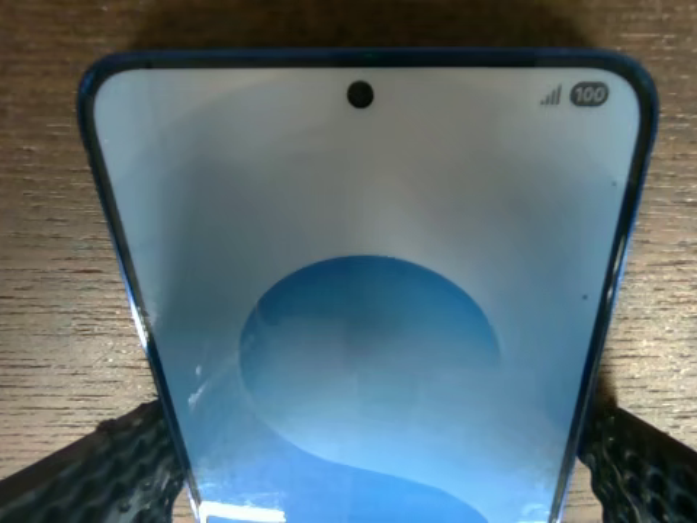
Prompt: Tell me the distance between the camera and pixel (190, 54). A rough figure will do.
Response: 6 cm

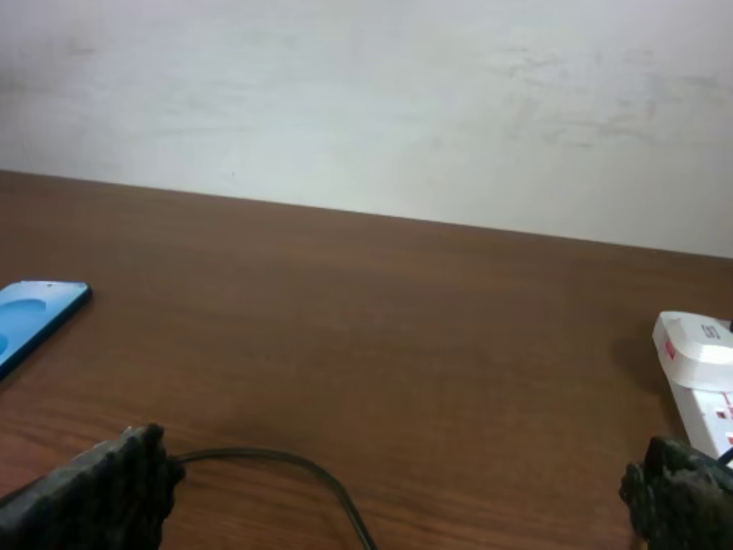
Prompt: Tell me the distance between the camera and pixel (661, 54). A rough figure will do.
Response: 48 cm

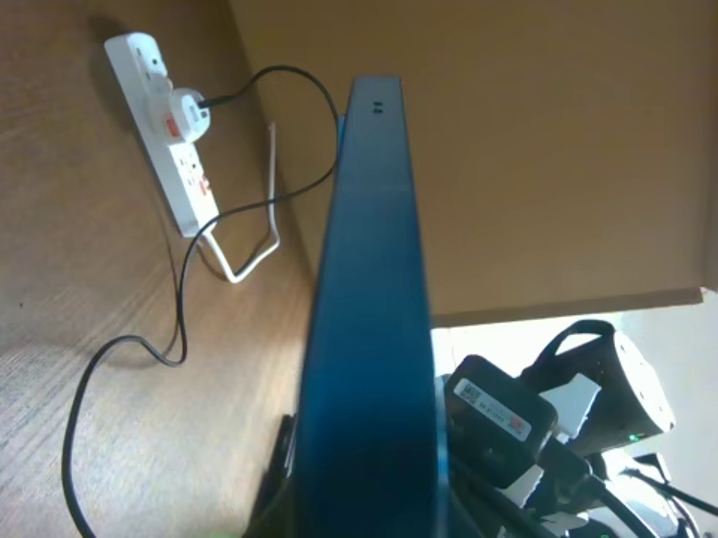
Prompt: Tell me the distance between the camera and pixel (77, 419). A rough figure will do.
Response: 36 cm

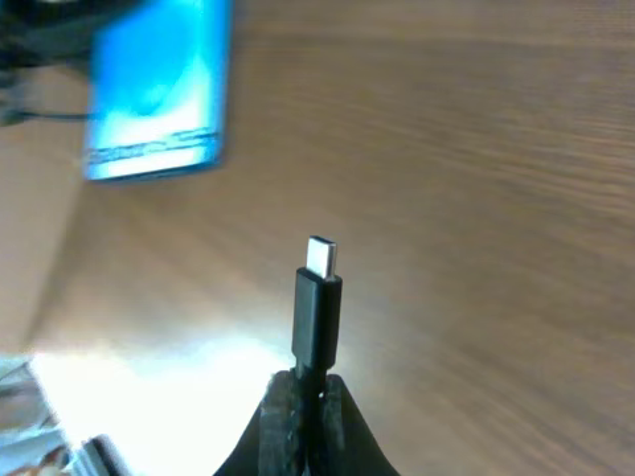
Prompt: Tell me the distance between the camera and pixel (442, 111). A rough figure will do.
Response: 36 cm

